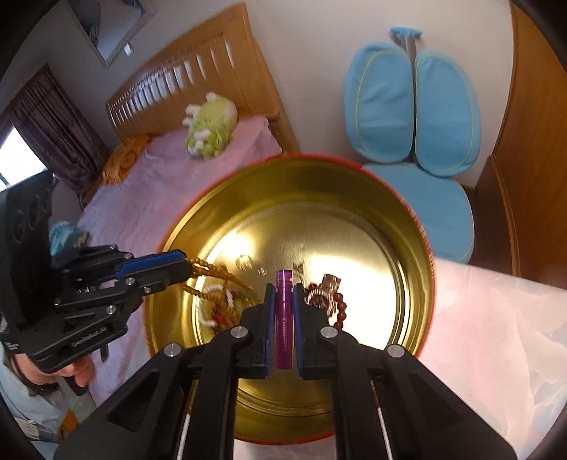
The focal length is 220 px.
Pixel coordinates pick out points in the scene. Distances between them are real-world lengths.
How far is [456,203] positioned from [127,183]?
1706 millimetres

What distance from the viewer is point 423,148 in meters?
0.539

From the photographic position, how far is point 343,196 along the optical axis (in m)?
0.242

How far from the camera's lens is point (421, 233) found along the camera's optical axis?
0.434 feet

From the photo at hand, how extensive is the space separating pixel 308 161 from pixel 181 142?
1.154 m

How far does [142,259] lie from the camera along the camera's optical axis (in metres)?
0.136

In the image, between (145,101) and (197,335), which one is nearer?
(197,335)

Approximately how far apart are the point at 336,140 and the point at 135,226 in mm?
1079

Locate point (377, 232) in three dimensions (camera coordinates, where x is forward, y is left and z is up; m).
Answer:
(0.227, -0.101, 0.003)

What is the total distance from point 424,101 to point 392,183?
285 mm

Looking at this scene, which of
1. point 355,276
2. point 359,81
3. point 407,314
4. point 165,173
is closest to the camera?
point 407,314

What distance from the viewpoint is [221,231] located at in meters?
0.283

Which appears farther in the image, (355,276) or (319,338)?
(355,276)

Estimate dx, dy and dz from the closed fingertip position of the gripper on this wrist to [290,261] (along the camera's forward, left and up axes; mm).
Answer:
(117, -3, 6)

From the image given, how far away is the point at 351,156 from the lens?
3.619 feet

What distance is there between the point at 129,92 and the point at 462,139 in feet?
6.303

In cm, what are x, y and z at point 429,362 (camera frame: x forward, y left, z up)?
(14.7, -13.6, -12.1)

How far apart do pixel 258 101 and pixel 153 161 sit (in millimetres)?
737

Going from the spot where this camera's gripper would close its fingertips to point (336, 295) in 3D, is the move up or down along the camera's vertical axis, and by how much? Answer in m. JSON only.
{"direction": "down", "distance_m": 0.022}

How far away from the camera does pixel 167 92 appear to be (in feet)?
3.075

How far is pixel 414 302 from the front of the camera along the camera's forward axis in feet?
0.565

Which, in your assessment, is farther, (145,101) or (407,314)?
(145,101)

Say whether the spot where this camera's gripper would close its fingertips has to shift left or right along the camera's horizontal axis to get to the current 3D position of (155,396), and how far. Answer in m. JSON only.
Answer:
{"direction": "left", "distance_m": 0.040}

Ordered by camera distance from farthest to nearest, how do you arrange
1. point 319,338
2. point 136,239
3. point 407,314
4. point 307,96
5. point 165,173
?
1. point 165,173
2. point 307,96
3. point 136,239
4. point 407,314
5. point 319,338

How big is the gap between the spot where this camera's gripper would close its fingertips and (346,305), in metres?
0.091

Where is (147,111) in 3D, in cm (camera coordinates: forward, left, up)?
(111.4, 98.6, 87.4)

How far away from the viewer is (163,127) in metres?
1.197
